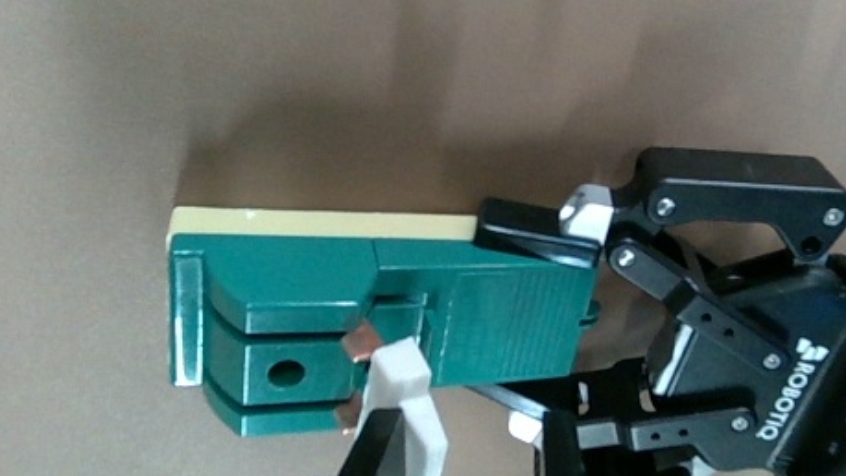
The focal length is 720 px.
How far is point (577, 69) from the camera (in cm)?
21.7
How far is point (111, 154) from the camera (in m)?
0.185
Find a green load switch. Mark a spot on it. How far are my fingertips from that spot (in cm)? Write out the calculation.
Where the fingertips would meet: at (477, 454), depth ≈ 16.4 cm
Green load switch: at (281, 292), depth ≈ 17.2 cm
Forward = object depth − fingertip depth = 17.2 − 16.4 = 0.8 cm
Right of the fingertips ≈ -4.8 cm
Down from the fingertips ≈ -3.6 cm
Total distance = √(forward² + right² + down²) = √(0.8² + (-4.8)² + (-3.6)²) = 6.1 cm
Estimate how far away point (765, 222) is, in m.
0.201
